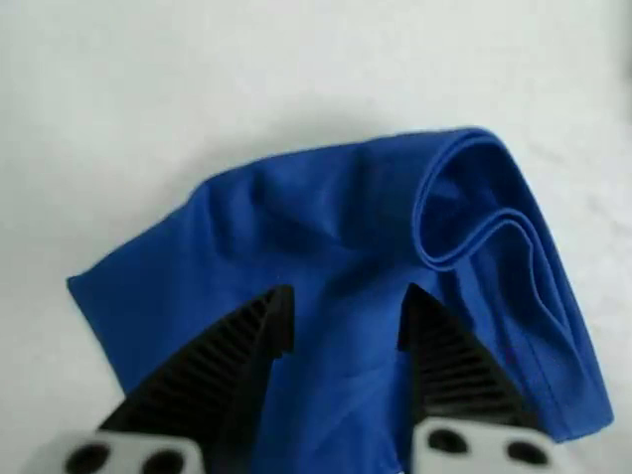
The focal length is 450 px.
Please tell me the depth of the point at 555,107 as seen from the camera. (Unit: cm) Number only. 18.2
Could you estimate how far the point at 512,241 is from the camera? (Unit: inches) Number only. 7.0
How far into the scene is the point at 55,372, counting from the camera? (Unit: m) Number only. 0.194
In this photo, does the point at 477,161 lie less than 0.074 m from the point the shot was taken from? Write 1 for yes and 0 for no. 0
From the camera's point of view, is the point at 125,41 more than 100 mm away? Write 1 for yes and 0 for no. 1
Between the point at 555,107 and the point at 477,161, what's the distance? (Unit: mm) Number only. 44
